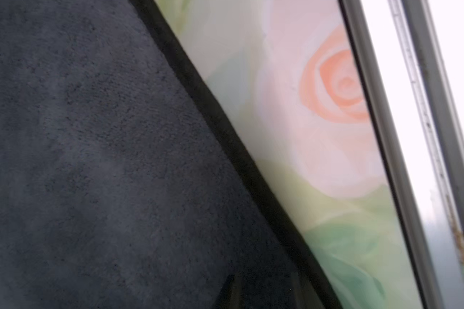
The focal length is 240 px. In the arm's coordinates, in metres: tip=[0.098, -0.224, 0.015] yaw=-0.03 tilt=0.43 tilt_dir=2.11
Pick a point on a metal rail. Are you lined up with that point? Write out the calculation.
Metal rail: pixel (451, 96)
Going straight down, the gripper lands at: (270, 264)
Offset right in the picture: about 0.060 m
Offset up in the picture: about 0.064 m
Picture right, in the arm's axes = (cos(yaw), sin(yaw)) = (cos(-0.03), sin(-0.03)) = (1.000, -0.030)
Picture up, in the arm's axes = (-sin(yaw), cos(yaw)) = (0.030, 1.000)
Move = offset right * picture right + offset up * picture up = 0.060 * (1.000, -0.030) + 0.064 * (0.030, 1.000) = (0.062, 0.062) m
Goal = tip + move = (0.098, -0.224) + (0.062, 0.062) = (0.160, -0.162) m
Length of the move = sqrt(0.062^2 + 0.062^2) = 0.088 m
Lined up (within 0.02 m)? 0.088 >= 0.02, so no
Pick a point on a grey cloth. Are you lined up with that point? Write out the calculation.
Grey cloth: pixel (58, 133)
Going straight down, the gripper lands at: (270, 264)
Offset right in the picture: about -0.115 m
Offset up in the picture: about 0.048 m
Picture right, in the arm's axes = (cos(yaw), sin(yaw)) = (cos(-0.03), sin(-0.03)) = (1.000, -0.030)
Picture up, in the arm's axes = (-sin(yaw), cos(yaw)) = (0.030, 1.000)
Move = offset right * picture right + offset up * picture up = -0.115 * (1.000, -0.030) + 0.048 * (0.030, 1.000) = (-0.114, 0.051) m
Goal = tip + move = (0.098, -0.224) + (-0.114, 0.051) = (-0.016, -0.173) m
Length of the move = sqrt((-0.114)^2 + 0.051^2) = 0.125 m
Lined up (within 0.02 m)? 0.125 >= 0.02, so no
